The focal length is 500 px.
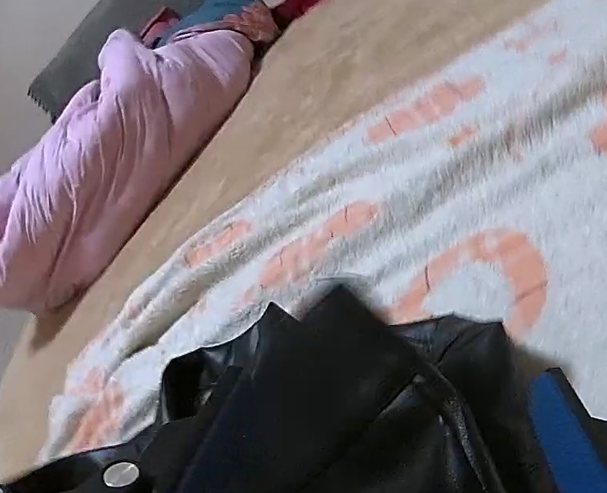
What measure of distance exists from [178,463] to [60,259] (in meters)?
1.069

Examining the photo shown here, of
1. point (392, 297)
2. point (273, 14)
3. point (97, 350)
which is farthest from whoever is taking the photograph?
point (273, 14)

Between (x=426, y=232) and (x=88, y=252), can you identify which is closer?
(x=426, y=232)

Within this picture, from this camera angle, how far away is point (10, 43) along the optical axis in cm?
206.9

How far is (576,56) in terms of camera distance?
342 mm

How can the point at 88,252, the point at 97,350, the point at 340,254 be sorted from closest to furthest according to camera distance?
the point at 340,254, the point at 97,350, the point at 88,252

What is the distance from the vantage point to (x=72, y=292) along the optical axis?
42.48 inches

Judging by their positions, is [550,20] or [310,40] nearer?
[550,20]

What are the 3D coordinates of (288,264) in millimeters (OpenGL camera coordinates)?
(-14, -16, -449)

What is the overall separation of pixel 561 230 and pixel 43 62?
2568 mm

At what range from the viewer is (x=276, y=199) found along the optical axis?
0.542 meters

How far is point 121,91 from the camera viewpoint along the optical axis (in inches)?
37.58

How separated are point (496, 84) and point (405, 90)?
5.56 inches

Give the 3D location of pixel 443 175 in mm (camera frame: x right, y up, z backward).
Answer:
(104, 54, -355)

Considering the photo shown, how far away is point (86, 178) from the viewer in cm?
94.0

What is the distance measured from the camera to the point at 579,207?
0.837ft

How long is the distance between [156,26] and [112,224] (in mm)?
1083

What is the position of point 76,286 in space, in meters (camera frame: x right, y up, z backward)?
(-0.533, -0.091, -1.060)

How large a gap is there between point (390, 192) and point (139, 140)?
0.734 meters

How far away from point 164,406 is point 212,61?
96.5 centimetres

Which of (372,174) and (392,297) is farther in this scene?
(372,174)

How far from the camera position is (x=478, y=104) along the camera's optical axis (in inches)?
15.38

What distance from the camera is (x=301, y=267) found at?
42.7cm
